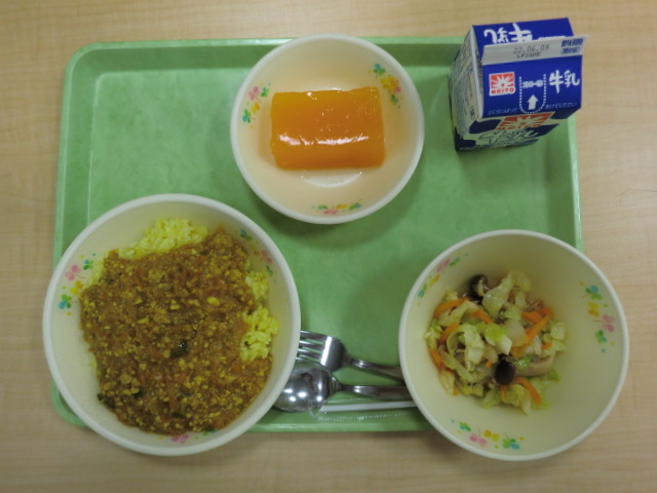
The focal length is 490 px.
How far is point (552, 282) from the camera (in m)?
0.283
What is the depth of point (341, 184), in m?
0.316
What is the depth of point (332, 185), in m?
0.316
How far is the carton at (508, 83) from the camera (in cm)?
31.3
